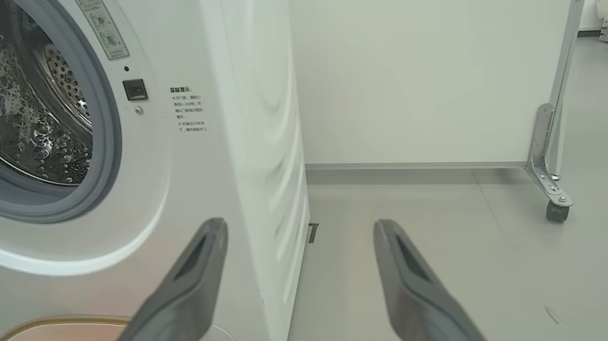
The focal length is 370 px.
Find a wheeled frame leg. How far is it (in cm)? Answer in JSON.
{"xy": [536, 167], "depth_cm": 93.4}
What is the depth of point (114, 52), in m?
0.36
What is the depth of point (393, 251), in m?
0.10
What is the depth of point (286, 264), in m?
0.64
